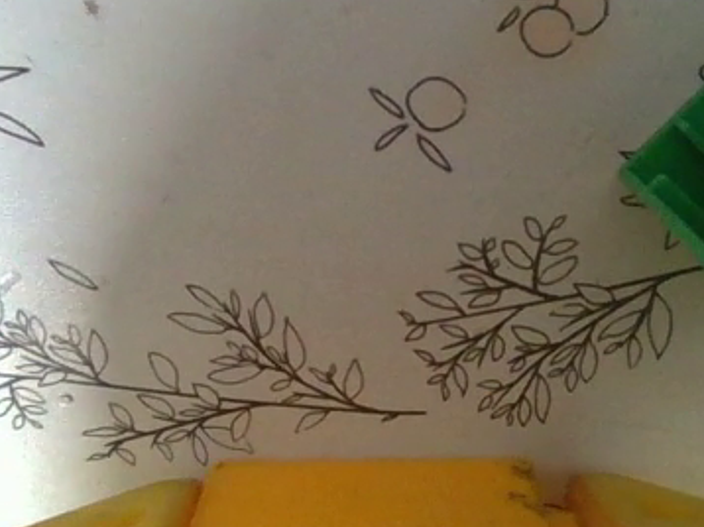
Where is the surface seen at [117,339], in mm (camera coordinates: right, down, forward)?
(-27, 8, 88)

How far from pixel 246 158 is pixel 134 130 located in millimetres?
12

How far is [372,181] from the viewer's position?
7.9 cm

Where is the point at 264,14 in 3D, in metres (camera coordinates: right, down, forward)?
(-0.008, -0.024, 0.074)

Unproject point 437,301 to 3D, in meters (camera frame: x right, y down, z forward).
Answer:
(0.009, 0.004, 0.084)

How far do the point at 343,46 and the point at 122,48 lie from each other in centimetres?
2.2

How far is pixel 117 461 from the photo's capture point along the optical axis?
3.73 inches

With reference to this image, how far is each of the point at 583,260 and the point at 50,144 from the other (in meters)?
0.057

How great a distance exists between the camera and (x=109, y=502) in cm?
8.5

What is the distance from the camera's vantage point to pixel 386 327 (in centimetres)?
8.6

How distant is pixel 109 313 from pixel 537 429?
2.00 inches

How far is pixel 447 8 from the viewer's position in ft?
0.237

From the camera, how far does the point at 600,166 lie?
0.077 meters

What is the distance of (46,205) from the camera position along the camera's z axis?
8.3 centimetres

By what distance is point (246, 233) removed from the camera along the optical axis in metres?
0.082

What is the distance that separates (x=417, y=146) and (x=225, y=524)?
0.046m

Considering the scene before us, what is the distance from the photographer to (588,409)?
0.290 feet

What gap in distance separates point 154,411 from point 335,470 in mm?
22
